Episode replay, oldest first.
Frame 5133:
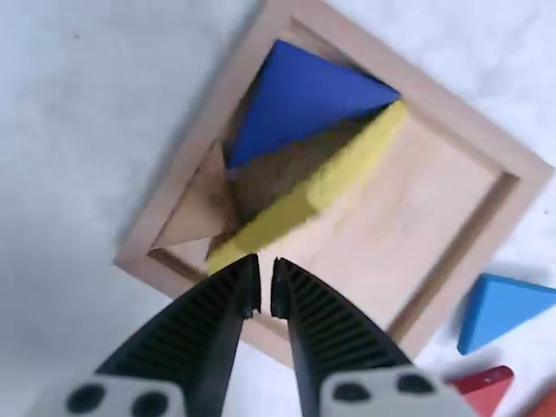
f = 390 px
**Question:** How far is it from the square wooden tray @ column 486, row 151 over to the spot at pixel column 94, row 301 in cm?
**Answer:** 16.3 centimetres

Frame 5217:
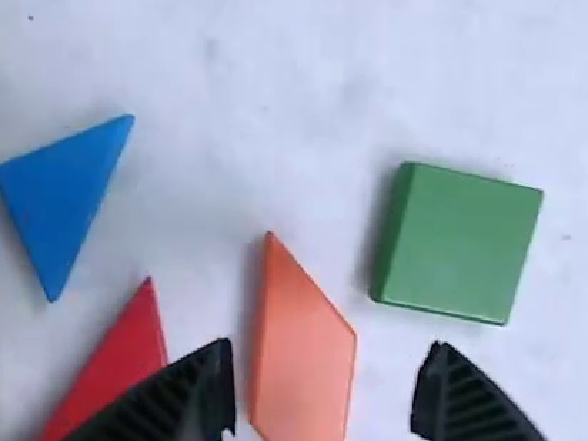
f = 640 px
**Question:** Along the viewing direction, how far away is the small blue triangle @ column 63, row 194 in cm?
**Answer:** 14.4 centimetres

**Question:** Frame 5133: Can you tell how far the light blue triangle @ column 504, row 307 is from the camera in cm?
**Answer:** 16.1 centimetres

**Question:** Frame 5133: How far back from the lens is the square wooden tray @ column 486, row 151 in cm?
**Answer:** 14.7 centimetres

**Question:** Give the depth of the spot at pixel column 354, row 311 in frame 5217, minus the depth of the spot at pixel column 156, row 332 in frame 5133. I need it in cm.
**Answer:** 7.5 centimetres

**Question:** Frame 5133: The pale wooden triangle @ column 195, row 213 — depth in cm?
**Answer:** 15.6 centimetres

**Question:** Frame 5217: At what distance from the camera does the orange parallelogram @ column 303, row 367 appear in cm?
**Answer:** 16.0 centimetres

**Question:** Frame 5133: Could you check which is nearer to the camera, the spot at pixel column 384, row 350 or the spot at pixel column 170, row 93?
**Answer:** the spot at pixel column 384, row 350

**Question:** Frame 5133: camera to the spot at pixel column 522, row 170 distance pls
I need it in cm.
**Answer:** 14.9 centimetres

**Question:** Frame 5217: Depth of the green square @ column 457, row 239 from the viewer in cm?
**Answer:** 15.6 centimetres

